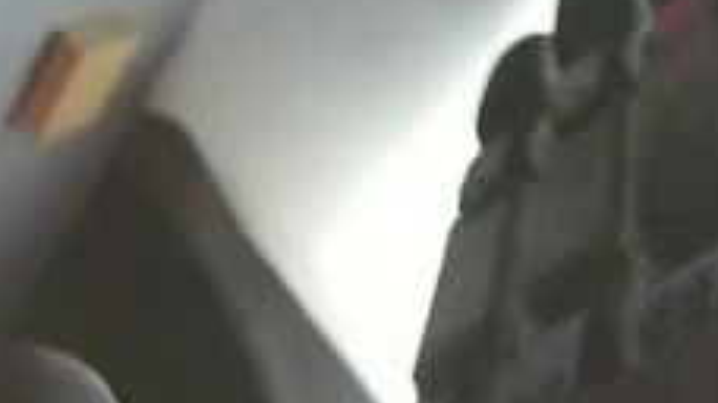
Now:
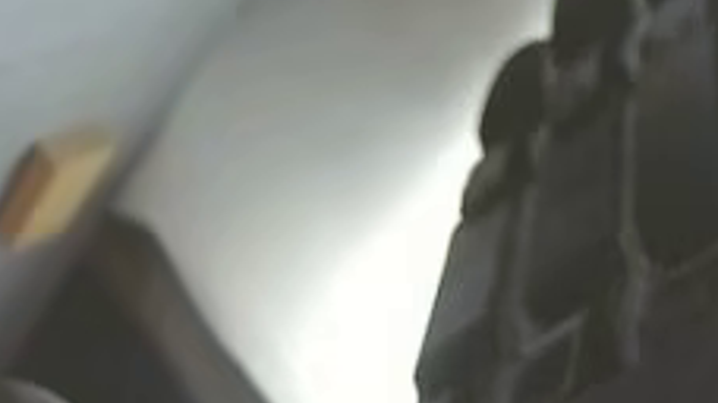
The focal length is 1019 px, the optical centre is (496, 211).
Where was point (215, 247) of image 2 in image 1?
[249, 148]
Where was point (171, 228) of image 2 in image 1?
[204, 127]
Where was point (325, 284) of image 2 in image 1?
[358, 186]
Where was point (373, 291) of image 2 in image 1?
[406, 194]
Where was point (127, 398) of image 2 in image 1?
[164, 300]
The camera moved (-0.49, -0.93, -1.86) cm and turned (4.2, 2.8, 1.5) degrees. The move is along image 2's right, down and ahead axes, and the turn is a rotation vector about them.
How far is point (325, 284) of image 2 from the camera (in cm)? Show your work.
Same point in image 1: (358, 186)
Lens distortion: small
Without the rotation = (358, 186) rotated by (-4.2, -2.8, -1.5) degrees = (307, 265)
Parallax in y = 265 - 284 = -19 px
Pixels from centre = 265 - 211 = 54 px
Depth = (focal length * move down - pixels from centre * move ahead) / parallax = (1019 * (-0.93) - 54 * (-1.86)) / (-19) = (-947.67 - (-100.44)) / (-19) = -847.23 / (-19) = 44.6 cm
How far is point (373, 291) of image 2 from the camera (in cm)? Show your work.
Same point in image 1: (406, 194)
Lens distortion: small
Without the rotation = (406, 194) rotated by (-4.2, -2.8, -1.5) degrees = (356, 272)
Parallax in y = 272 - 291 = -19 px
Pixels from centre = 272 - 211 = 61 px
Depth = (focal length * move down - pixels from centre * move ahead) / parallax = (1019 * (-0.93) - 61 * (-1.86)) / (-19) = (-947.67 - (-113.46)) / (-19) = -834.21 / (-19) = 43.9 cm
